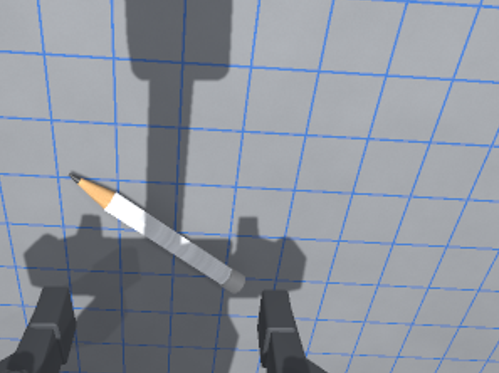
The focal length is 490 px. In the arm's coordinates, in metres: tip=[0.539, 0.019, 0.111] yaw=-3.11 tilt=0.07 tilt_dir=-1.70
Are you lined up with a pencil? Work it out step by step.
Pencil: at (163, 236)
Where the gripper would land: (174, 189)
Gap right in the image: about -0.006 m
Gap up in the image: about -0.019 m
Image right, in the arm's axes = (cos(yaw), sin(yaw)) = (cos(-3.11), sin(-3.11)) = (-1.000, -0.032)
Image up, in the arm's axes = (-sin(yaw), cos(yaw)) = (0.032, -1.000)
Move = gap right * image right + gap up * image up = -0.006 * (-1.000, -0.032) + (-0.019) * (0.032, -1.000) = (0.005, 0.019) m
Goal = tip + move = (0.539, 0.019) + (0.005, 0.019) = (0.544, 0.038) m
Length of the move = sqrt(0.005^2 + 0.019^2) = 0.01965 m
Lined up (within 0.02 m)? 0.01965 < 0.02, so yes
